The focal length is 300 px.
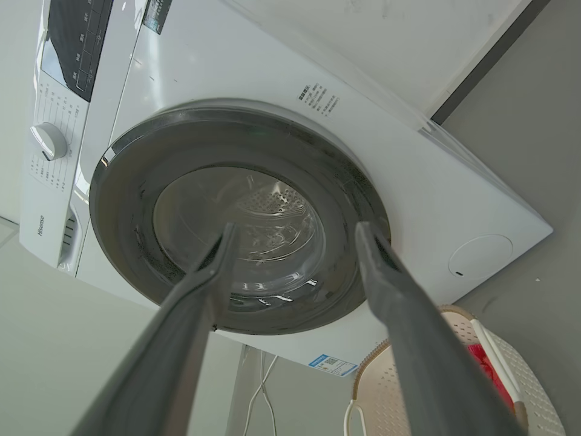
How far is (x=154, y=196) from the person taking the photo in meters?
0.470

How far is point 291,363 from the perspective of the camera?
46.07 inches

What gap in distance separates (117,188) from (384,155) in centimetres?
39.2

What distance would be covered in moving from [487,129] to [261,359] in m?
1.306

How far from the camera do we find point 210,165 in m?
0.422

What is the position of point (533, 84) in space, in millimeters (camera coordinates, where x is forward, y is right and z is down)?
(709, 596, -328)

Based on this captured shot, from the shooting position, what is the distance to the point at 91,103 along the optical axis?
0.422 m

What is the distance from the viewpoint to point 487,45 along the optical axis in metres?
0.825

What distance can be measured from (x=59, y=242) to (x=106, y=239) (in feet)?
0.553

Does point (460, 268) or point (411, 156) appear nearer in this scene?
point (411, 156)

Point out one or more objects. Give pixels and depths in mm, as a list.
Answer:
- white dial (50,141): 446 mm

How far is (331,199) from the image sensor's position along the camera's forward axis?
16.91 inches

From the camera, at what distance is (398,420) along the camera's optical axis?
1.811ft

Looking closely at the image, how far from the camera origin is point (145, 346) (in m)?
0.067

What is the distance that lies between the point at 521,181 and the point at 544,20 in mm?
494

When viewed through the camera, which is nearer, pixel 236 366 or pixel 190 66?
pixel 190 66

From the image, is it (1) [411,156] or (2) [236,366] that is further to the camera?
(2) [236,366]

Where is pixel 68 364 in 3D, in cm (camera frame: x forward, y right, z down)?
(95.6, -72.4, 47.7)
